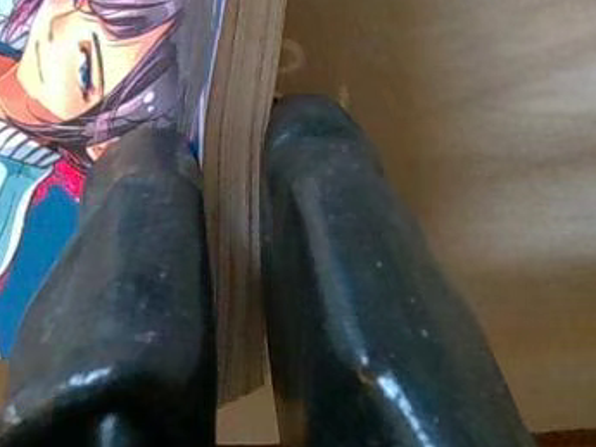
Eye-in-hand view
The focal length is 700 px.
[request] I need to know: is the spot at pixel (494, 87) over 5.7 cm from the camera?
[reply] yes
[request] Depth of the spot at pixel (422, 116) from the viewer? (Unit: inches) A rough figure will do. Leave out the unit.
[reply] 5
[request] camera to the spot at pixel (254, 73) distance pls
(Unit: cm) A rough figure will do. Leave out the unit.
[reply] 9
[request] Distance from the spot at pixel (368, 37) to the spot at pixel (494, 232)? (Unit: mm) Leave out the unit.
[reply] 38
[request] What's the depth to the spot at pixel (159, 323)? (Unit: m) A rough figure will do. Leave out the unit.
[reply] 0.06
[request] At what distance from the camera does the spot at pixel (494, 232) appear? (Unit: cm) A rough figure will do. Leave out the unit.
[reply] 12
